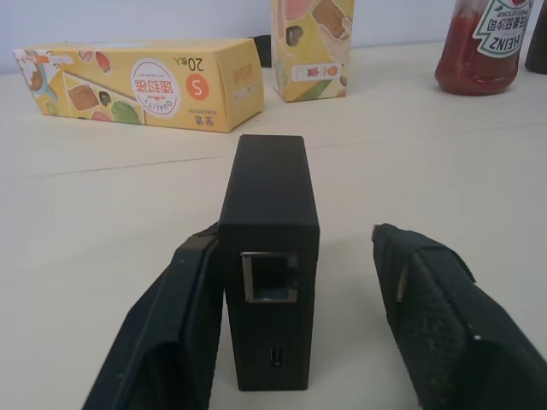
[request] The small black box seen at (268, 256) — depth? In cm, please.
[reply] 7.6 centimeters or so.
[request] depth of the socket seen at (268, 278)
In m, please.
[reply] Depth: 0.079 meters.
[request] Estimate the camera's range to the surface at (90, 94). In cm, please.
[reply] It's about 31.7 centimeters away.
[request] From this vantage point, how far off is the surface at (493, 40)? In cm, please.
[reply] Around 29.6 centimeters.
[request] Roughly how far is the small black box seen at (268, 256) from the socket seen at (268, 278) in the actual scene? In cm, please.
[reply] ~0.6 centimeters
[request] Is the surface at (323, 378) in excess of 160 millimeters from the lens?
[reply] no
